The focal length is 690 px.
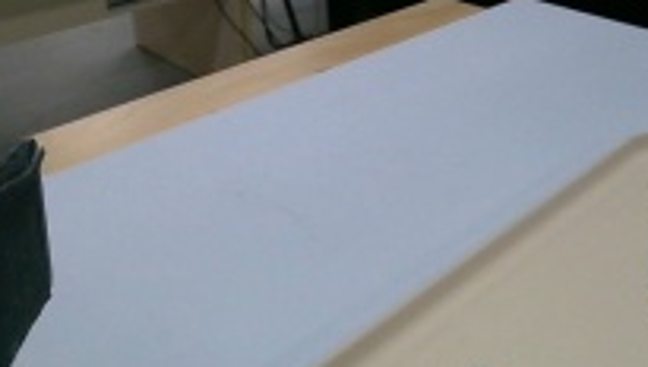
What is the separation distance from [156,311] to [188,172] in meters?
0.121

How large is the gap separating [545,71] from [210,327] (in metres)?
0.365

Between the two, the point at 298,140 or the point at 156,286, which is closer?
the point at 156,286

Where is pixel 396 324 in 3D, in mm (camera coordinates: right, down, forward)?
(31, 60, 305)

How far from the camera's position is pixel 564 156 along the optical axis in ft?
1.446

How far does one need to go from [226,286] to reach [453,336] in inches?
4.24

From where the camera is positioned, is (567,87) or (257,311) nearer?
(257,311)

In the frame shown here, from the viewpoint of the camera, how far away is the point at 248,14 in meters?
1.752

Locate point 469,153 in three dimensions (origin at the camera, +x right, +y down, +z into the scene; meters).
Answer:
(0.092, -0.020, 0.444)

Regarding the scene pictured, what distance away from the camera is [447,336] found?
30.7 centimetres

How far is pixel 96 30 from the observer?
2.263 m

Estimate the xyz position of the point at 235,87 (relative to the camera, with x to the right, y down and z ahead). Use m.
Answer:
(-0.073, -0.080, 0.557)

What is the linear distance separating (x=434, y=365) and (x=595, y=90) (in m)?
0.315

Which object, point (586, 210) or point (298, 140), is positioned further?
point (298, 140)

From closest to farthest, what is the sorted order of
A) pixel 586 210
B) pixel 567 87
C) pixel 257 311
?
pixel 257 311, pixel 586 210, pixel 567 87

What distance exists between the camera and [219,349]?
300mm

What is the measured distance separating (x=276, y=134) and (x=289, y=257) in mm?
130

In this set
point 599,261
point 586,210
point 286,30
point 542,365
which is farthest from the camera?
point 286,30

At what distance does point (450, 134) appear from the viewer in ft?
1.517

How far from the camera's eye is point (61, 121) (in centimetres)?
170.0

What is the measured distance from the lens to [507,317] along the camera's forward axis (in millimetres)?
318

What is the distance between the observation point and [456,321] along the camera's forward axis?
315mm

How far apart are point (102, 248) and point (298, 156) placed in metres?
0.138
